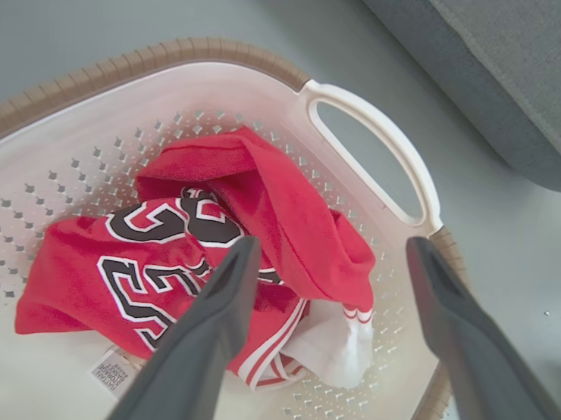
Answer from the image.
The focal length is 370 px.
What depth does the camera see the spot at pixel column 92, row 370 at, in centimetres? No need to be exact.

28 cm

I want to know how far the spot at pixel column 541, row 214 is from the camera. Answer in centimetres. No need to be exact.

42 cm

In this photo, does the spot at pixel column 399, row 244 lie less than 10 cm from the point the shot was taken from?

no

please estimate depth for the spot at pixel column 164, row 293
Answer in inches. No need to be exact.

9 in

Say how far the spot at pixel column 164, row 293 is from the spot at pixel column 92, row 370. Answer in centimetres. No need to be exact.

10 cm

